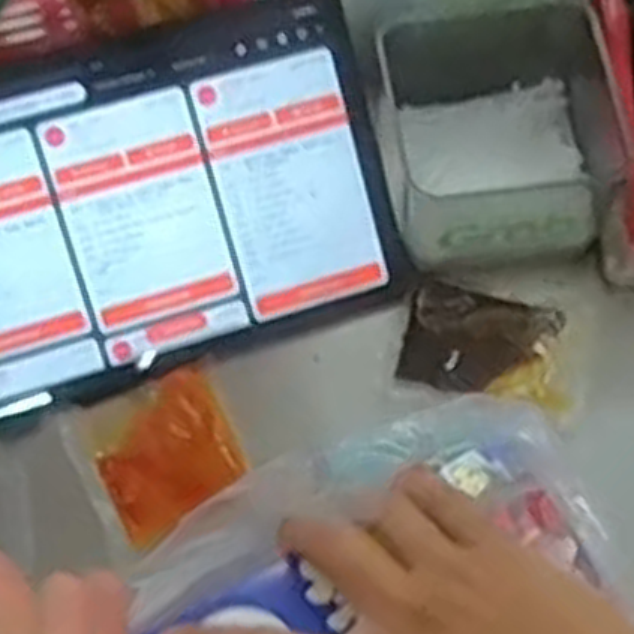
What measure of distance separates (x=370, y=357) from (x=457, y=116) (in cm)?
15.4

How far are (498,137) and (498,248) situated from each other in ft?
0.265

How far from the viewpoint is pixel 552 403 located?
0.593m

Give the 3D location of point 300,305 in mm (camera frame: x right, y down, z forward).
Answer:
(-9, -6, 618)

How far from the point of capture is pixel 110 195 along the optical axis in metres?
0.591

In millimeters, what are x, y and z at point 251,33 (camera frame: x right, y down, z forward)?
(-33, -142, 596)

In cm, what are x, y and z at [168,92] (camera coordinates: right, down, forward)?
(-7.4, -11.2, 59.2)

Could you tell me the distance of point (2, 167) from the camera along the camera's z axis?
1.904ft

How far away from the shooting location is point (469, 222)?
1.949ft

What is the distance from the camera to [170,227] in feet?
1.966

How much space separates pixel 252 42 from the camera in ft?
1.956

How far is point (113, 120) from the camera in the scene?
0.587 m

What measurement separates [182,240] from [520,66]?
225 mm

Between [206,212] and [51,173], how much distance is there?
3.07 inches

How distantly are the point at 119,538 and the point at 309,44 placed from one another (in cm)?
26.4

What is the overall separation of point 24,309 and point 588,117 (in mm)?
321

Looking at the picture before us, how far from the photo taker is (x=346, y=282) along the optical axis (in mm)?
621

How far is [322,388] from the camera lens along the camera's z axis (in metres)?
0.605
